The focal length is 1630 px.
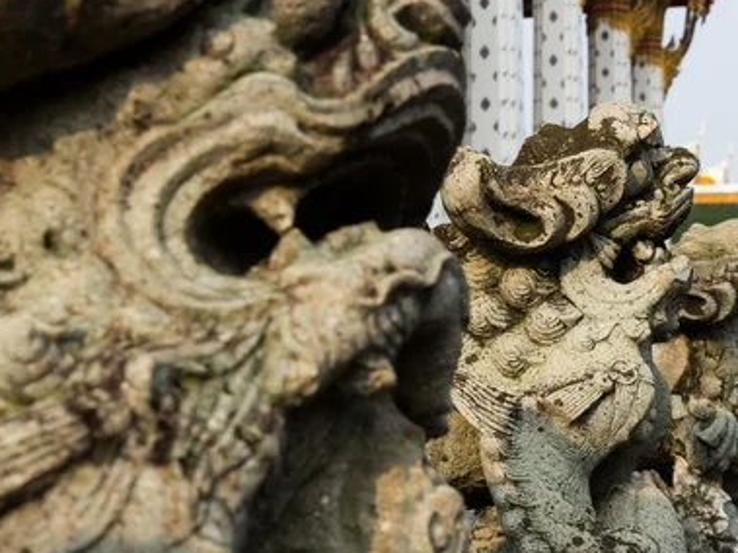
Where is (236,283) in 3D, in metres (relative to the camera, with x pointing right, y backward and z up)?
(-0.12, -1.50, -0.01)

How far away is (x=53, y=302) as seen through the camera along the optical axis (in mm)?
1456

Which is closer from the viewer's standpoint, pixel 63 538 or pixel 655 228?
pixel 63 538

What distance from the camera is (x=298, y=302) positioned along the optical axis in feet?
4.84

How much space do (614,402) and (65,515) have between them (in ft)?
5.56

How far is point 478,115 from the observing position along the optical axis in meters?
10.5

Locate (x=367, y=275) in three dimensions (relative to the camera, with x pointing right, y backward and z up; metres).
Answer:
(0.00, -1.50, 0.00)

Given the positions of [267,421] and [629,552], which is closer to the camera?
[267,421]

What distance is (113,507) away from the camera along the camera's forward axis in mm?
1371

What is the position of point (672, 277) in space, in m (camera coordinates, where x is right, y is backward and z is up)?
(0.57, -3.06, 0.00)

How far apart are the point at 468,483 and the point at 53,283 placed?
160 cm

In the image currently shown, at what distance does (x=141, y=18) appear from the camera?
1.49m

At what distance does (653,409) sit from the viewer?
2989 mm

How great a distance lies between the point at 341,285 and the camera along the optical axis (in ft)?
4.86

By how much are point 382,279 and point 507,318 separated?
5.20 ft

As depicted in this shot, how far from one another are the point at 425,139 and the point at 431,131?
0.01 metres

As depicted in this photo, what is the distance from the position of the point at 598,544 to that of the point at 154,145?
154 cm

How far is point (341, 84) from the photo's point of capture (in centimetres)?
158

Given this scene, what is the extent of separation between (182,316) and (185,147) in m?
0.17

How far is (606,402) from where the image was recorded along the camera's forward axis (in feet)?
9.56
